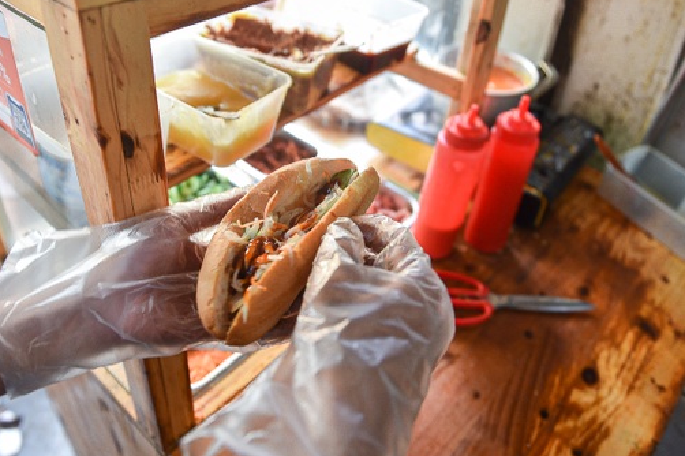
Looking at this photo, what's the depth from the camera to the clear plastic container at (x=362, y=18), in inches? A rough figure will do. ~33in
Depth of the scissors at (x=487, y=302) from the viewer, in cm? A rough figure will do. ~80cm
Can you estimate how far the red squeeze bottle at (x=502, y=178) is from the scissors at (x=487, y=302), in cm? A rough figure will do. ~14cm
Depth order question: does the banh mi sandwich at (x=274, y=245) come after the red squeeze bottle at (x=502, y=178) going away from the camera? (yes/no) no
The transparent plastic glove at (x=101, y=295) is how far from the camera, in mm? ~544mm
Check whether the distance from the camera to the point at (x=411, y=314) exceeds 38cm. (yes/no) yes
